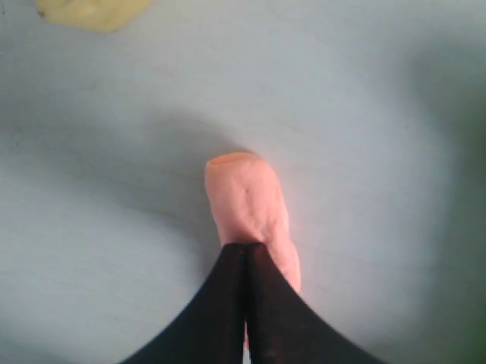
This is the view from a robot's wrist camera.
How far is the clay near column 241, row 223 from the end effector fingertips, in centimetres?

1.7 cm

